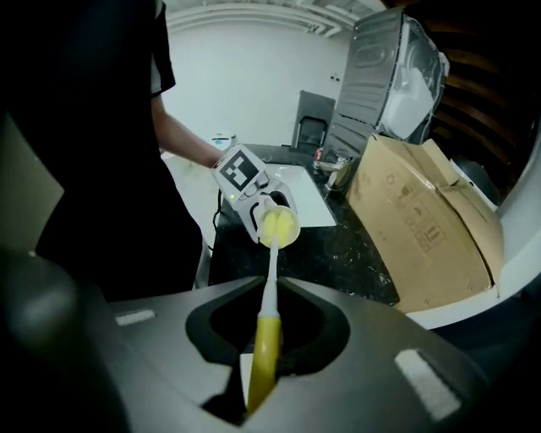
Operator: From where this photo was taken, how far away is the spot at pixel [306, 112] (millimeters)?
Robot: Approximately 1725 mm
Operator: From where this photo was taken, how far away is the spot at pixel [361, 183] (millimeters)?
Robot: Approximately 416 mm
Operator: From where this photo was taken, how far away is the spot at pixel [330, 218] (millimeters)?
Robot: Approximately 418 mm
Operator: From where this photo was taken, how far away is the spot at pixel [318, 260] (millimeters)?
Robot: Approximately 306 mm
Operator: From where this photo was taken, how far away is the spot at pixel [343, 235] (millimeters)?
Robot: Approximately 371 mm
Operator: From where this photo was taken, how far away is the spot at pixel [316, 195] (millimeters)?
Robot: Approximately 505 mm
